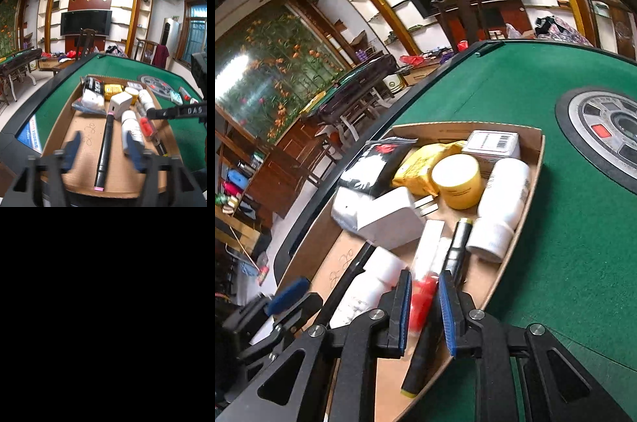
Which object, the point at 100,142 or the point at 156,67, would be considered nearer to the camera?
the point at 100,142

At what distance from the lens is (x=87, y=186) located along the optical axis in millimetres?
100

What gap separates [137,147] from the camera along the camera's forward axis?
0.08 m

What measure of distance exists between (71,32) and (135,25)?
1496mm

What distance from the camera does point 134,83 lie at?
0.30 m

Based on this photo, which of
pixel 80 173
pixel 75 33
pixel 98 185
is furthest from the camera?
pixel 75 33

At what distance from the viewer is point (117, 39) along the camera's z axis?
6.462 ft

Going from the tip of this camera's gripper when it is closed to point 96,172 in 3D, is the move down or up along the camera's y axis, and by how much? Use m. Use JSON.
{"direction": "down", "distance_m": 0.057}

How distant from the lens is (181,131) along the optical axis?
20.8 centimetres

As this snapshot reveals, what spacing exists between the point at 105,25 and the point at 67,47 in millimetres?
1169

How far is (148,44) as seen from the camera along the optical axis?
3.759ft

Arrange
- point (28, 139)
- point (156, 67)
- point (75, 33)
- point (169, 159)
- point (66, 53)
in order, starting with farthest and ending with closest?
point (66, 53), point (75, 33), point (156, 67), point (28, 139), point (169, 159)

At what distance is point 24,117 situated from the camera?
0.591 ft

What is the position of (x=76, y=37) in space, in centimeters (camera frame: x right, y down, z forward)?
(-68.1, -168.4, 202.3)

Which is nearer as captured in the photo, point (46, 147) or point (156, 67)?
point (46, 147)

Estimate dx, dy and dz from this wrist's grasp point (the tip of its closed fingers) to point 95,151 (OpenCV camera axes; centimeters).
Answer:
(-1.3, 3.8, 1.8)

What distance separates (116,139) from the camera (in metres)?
0.17

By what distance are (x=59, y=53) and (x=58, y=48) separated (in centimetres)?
17.5

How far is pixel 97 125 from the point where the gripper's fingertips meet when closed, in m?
0.06

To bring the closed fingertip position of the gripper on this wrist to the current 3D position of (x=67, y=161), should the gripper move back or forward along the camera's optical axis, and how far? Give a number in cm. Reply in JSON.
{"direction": "back", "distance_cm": 6.1}

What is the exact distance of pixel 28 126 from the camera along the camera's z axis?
0.17 meters

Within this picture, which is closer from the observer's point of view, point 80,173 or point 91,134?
point 80,173

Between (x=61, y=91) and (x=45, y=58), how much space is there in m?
1.72

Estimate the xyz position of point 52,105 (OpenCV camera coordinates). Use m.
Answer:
(-0.132, 0.005, 0.232)

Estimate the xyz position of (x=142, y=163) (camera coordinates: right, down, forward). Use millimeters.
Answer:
(33, 50, 66)

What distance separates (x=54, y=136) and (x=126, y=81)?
0.26m

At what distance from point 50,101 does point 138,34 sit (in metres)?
2.39
